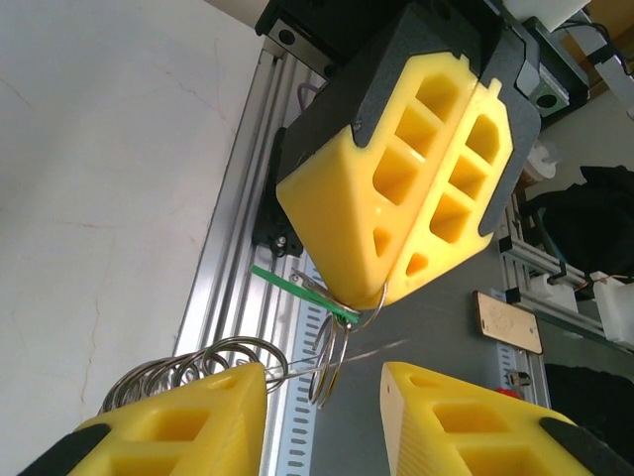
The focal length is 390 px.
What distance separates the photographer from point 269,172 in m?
0.54

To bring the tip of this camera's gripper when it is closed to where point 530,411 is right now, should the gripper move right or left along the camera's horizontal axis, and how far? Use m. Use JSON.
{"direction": "right", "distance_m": 0.035}

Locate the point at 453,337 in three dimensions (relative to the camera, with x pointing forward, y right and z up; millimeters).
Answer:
(611, 213, -158)

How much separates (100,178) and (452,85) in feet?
1.42

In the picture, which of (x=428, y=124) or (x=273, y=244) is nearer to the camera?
(x=428, y=124)

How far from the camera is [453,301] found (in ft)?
2.11

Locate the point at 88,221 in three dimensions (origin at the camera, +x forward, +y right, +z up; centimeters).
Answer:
(40.6, -24.0, 1.7)

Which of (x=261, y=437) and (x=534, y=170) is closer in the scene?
(x=261, y=437)

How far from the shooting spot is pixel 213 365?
41.3 centimetres

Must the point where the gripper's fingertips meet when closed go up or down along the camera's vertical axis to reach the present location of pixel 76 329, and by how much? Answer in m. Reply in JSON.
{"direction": "down", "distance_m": 0.052}

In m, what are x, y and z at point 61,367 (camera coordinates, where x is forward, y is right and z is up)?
(0.347, -0.230, -0.117)

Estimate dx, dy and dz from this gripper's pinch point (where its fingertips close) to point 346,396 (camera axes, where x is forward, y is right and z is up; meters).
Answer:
(0.386, 0.034, -0.161)

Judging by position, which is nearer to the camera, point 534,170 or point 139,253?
point 139,253

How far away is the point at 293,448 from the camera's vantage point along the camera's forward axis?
0.42 meters

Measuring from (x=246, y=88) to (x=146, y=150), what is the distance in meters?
0.20

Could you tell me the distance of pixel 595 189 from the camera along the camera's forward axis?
57.80 inches

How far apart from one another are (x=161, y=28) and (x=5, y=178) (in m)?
0.31

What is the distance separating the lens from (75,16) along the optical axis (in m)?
0.49

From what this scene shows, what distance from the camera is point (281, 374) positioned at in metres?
0.45

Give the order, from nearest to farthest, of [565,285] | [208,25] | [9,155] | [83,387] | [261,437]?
[261,437], [83,387], [9,155], [208,25], [565,285]

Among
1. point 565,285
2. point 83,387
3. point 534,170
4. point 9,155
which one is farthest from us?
point 565,285

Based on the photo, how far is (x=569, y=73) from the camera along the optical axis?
0.407 feet

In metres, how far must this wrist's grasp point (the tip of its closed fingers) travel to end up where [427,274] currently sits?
0.04

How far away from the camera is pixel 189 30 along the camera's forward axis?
22.91 inches

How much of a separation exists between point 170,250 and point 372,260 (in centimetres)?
39.2

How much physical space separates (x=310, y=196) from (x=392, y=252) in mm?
24

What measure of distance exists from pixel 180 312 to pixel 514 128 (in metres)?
0.39
